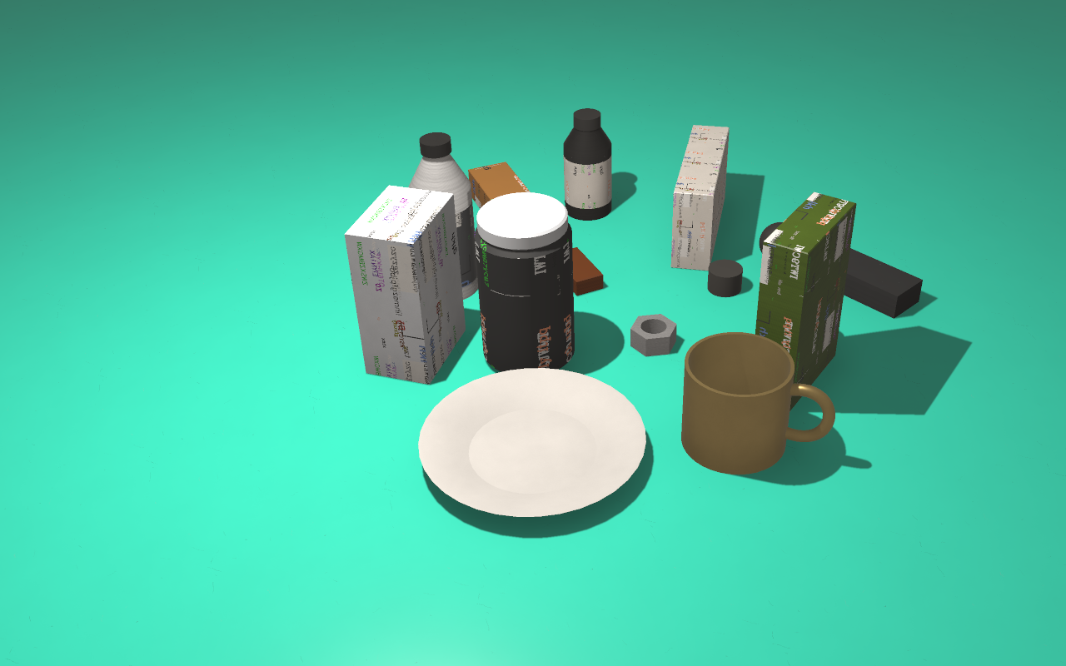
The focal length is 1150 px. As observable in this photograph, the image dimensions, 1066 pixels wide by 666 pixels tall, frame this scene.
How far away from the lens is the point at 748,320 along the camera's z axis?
3.664ft

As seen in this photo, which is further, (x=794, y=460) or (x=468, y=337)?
(x=468, y=337)

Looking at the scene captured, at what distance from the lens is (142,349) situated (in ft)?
3.666

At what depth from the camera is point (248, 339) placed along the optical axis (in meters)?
1.124

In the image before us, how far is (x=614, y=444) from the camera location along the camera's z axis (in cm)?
95.9

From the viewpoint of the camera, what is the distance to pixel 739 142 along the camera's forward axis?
143.3cm

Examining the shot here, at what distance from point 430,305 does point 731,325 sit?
0.297 meters

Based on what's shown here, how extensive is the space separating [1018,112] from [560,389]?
0.821 metres

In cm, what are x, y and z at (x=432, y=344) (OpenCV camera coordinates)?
(-9.1, 1.0, 104.3)

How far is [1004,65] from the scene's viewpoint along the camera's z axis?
159.6cm

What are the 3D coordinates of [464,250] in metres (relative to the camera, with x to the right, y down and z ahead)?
(-0.068, -0.082, 1.136)

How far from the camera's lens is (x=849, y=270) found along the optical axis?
113.5 centimetres

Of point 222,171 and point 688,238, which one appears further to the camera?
point 222,171

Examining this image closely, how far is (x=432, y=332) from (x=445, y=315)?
30 millimetres

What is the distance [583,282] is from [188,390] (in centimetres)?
39.6

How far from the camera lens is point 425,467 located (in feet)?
3.060

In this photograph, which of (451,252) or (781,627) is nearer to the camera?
(781,627)
